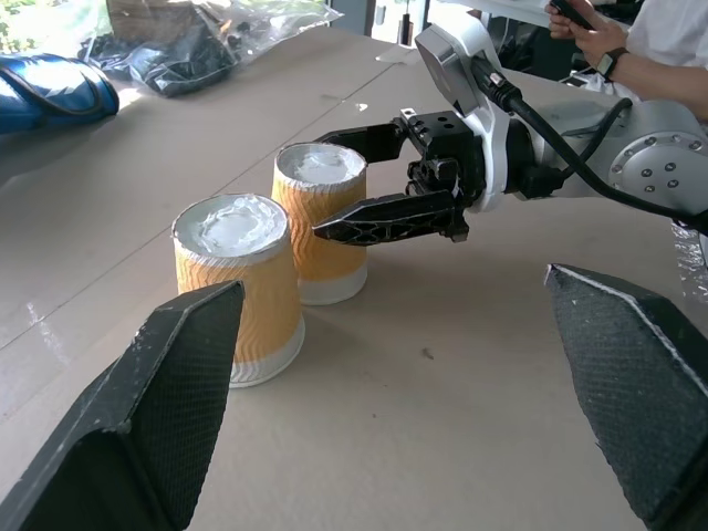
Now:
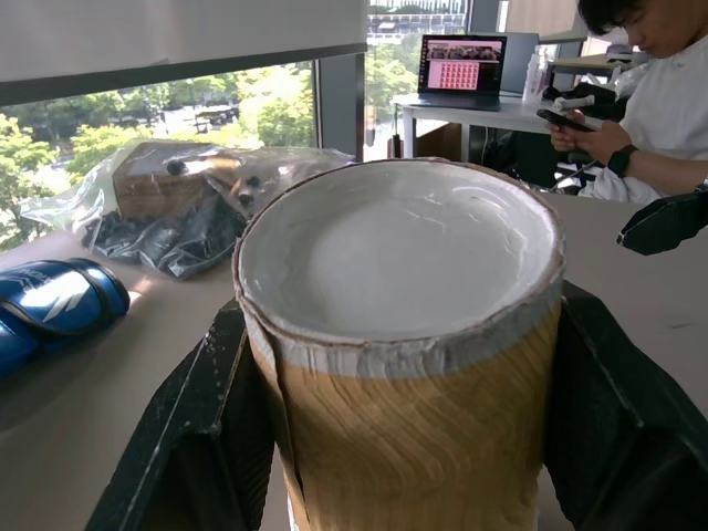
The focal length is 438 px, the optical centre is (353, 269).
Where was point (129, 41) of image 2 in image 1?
out of view
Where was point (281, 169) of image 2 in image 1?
[272, 20]
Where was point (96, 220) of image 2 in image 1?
[90, 38]
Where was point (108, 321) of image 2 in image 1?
[101, 115]
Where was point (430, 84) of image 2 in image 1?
out of view
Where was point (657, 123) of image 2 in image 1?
[662, 26]
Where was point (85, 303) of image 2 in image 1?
[81, 92]
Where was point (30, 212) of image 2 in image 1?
[29, 21]
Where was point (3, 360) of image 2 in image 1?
[15, 117]
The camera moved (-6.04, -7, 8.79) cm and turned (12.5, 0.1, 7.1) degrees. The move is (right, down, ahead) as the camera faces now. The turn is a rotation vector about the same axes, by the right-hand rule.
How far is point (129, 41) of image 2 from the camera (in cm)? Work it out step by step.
In image 1: out of view, so can't triangulate
Estimated depth ≈ 69.1 cm
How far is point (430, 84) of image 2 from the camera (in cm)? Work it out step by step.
In image 1: out of view, so can't triangulate
Estimated depth ≈ 153.9 cm
